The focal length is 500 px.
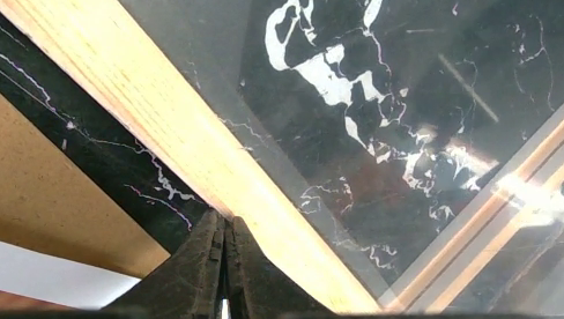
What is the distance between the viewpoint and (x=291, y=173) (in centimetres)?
18.4

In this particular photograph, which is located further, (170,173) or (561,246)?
(561,246)

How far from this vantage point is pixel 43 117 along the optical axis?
12.1 cm

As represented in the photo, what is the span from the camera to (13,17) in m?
0.10

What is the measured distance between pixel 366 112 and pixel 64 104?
0.367 feet

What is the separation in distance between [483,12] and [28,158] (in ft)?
0.58

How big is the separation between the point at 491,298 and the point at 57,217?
11.07 inches

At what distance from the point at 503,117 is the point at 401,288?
0.10 meters

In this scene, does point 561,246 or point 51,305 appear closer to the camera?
point 51,305

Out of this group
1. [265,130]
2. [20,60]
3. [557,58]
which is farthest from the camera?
[557,58]

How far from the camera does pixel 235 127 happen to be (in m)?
0.16

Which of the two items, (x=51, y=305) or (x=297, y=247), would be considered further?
(x=297, y=247)

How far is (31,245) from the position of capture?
0.429ft

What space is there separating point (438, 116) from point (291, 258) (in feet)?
0.30

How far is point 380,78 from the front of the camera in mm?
188

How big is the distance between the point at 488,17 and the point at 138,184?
0.15 meters

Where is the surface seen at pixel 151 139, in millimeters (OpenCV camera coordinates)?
(-36, -6, 134)

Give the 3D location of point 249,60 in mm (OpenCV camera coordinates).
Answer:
(-10, -30, 150)

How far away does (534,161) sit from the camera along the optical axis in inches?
11.35

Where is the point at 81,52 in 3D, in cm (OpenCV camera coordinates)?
(-4.8, -2.5, 11.5)

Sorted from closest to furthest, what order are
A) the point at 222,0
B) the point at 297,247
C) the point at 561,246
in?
the point at 222,0 → the point at 297,247 → the point at 561,246

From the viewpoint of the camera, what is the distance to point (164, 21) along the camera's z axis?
12.8 cm

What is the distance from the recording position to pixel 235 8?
13.9cm
